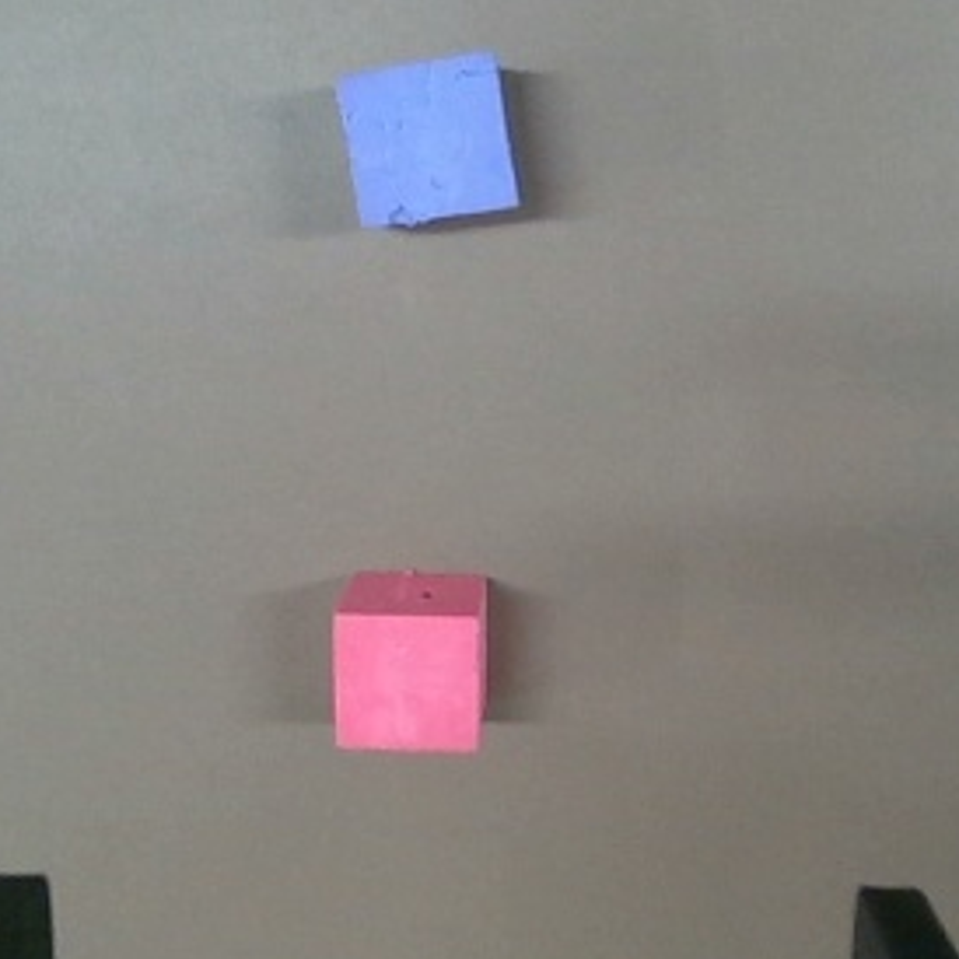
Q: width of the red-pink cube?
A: 6.5 cm.
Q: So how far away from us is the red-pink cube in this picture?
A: 56.0 cm.
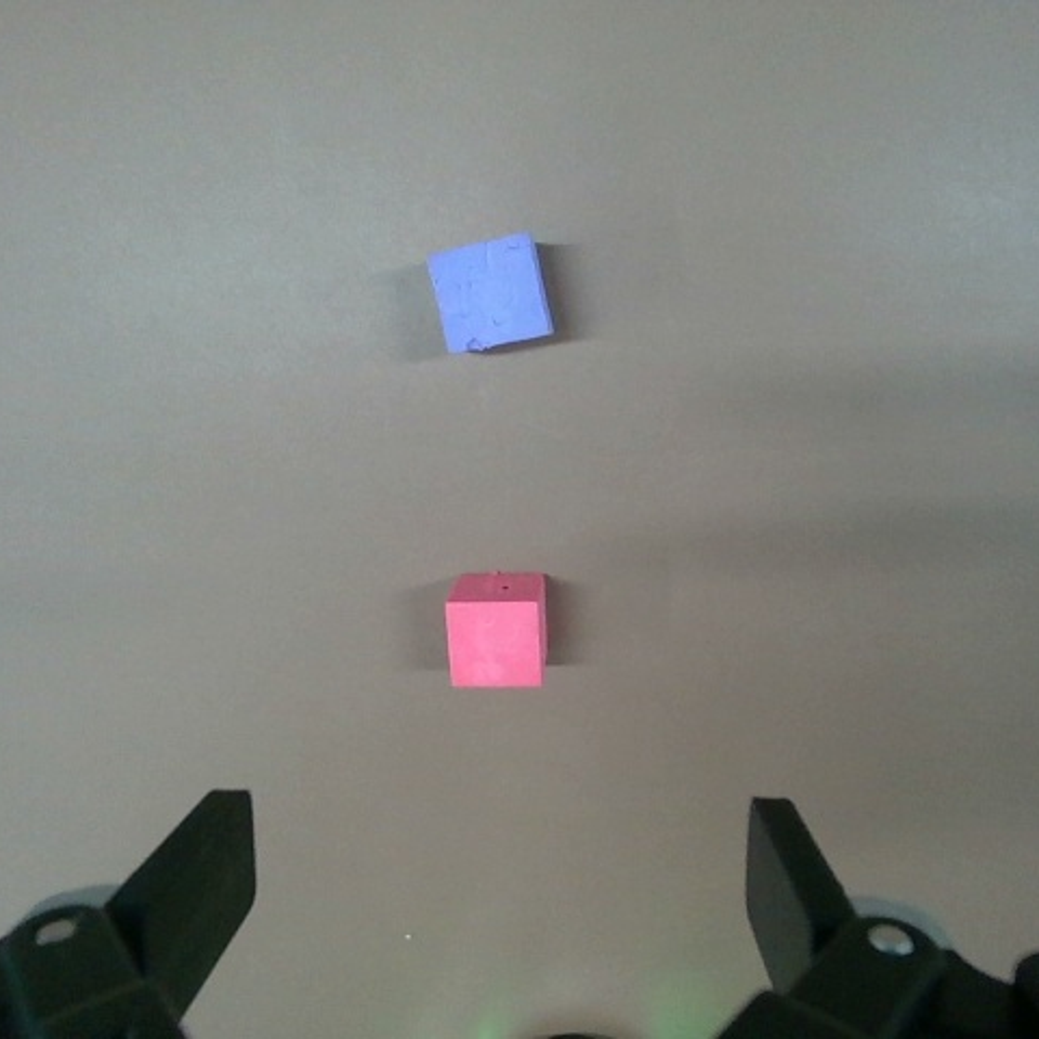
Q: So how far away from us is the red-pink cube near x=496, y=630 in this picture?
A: 54.2 cm.
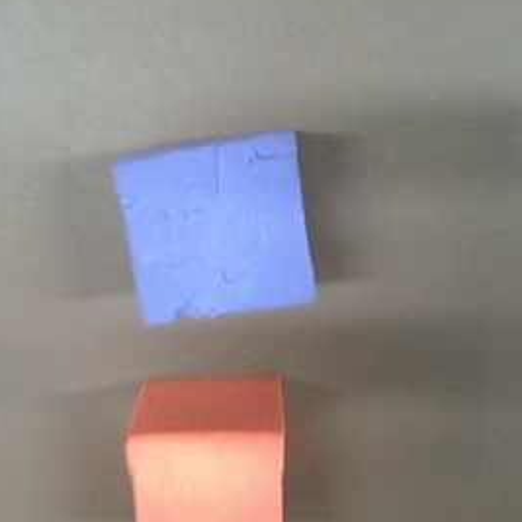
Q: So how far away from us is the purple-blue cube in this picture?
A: 26.0 cm.
